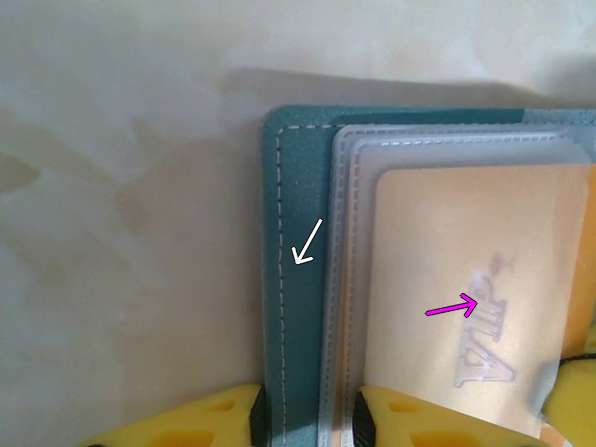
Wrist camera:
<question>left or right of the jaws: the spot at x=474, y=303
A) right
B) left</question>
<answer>A</answer>
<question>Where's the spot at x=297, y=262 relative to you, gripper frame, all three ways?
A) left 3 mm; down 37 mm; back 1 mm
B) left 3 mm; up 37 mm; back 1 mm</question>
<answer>B</answer>
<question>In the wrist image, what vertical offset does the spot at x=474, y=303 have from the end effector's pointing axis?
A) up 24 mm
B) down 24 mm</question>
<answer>A</answer>
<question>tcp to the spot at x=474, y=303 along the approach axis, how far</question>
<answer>6 mm</answer>
